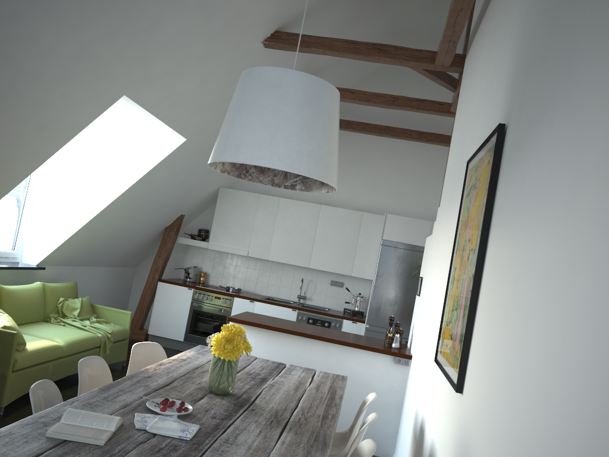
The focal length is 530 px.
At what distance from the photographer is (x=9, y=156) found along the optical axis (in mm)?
3913

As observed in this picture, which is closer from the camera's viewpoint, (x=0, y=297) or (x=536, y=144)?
(x=536, y=144)

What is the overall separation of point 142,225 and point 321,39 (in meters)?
3.46

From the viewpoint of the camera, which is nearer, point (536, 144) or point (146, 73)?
point (536, 144)

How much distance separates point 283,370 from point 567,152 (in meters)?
2.64

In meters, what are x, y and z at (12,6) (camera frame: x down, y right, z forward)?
(-1.21, -1.59, 2.87)

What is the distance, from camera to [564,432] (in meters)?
1.13

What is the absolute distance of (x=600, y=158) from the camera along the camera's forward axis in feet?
3.94

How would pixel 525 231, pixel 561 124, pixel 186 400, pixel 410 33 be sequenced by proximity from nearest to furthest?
pixel 561 124 → pixel 525 231 → pixel 186 400 → pixel 410 33

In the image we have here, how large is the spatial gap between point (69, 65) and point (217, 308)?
4.25 metres

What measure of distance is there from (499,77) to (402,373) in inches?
110

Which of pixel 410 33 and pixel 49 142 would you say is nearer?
pixel 49 142

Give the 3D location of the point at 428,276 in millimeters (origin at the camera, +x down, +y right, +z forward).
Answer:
(407, 1042, 4431)

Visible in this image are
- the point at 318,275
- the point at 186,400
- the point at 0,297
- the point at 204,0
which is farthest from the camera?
the point at 318,275

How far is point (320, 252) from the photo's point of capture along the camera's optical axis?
7380 mm

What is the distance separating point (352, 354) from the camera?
4.69 m

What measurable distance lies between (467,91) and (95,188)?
3.95 metres

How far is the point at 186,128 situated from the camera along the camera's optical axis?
17.8 ft

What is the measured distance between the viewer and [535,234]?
1.60 meters

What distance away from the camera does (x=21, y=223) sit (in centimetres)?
571

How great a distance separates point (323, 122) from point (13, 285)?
392 cm

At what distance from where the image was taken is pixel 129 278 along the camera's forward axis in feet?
26.4

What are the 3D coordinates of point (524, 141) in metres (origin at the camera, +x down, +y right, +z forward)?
(-0.32, 0.81, 1.95)
